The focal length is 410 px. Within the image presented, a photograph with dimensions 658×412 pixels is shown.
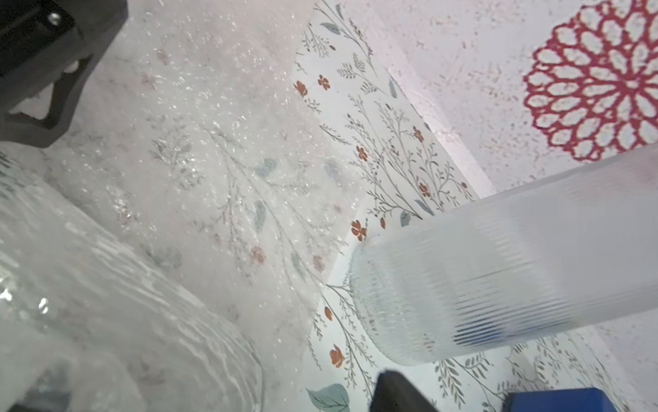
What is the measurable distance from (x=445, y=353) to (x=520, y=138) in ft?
1.071

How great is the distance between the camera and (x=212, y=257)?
235mm

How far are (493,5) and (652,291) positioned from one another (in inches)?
13.62

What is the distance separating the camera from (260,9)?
368 mm

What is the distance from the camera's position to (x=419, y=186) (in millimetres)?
455

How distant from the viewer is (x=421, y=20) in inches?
20.42

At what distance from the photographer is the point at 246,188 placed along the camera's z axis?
0.904 feet

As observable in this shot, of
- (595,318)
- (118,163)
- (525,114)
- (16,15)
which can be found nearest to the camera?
(16,15)

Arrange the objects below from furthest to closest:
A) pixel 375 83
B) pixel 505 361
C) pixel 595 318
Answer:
pixel 375 83 → pixel 505 361 → pixel 595 318

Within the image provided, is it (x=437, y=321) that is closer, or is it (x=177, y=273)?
(x=177, y=273)

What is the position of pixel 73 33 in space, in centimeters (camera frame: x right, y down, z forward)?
(-7.4, -4.7, 10.1)

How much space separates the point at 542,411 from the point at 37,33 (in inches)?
16.12

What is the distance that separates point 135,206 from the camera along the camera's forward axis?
0.208 meters

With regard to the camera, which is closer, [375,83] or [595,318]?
[595,318]

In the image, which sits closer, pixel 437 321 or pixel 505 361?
pixel 437 321

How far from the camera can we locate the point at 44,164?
0.581 ft

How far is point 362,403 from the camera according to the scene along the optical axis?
28.1cm

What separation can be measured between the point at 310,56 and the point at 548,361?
374 millimetres

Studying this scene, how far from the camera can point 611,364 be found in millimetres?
614

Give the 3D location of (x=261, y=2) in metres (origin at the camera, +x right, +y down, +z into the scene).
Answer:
(-0.065, -0.183, 0.374)

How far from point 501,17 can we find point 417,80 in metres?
0.104

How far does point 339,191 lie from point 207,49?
0.152 m

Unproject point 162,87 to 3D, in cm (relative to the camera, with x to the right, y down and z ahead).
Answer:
(-11.2, -7.5, 25.3)
